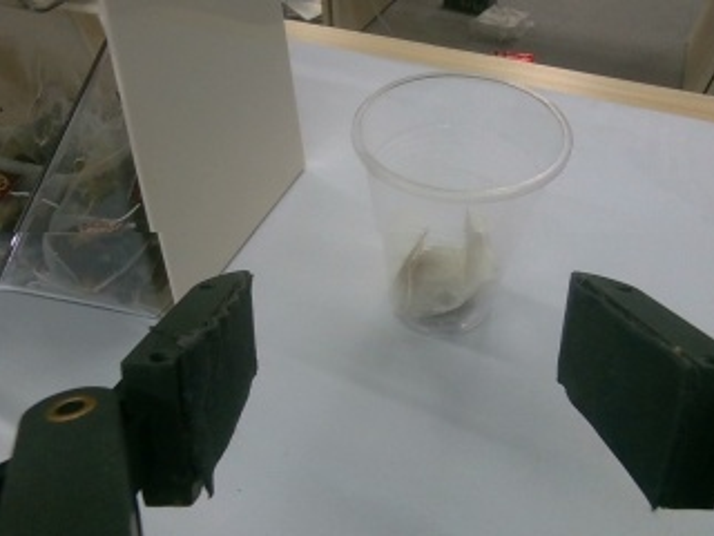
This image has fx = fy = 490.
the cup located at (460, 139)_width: 5.9 cm
